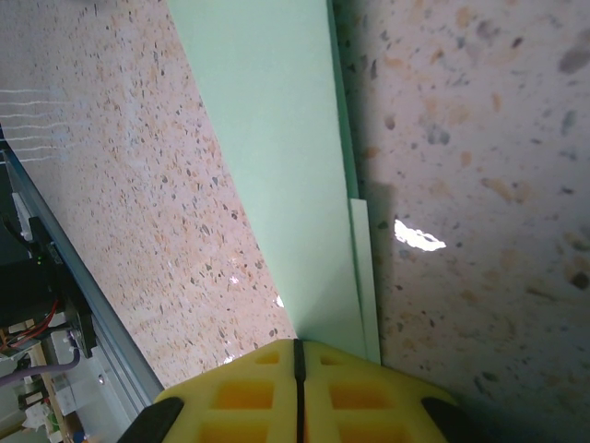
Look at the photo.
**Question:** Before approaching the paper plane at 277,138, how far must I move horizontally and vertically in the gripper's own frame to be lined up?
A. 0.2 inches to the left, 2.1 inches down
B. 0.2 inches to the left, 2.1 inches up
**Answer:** B

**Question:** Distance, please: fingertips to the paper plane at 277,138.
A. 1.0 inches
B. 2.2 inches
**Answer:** B

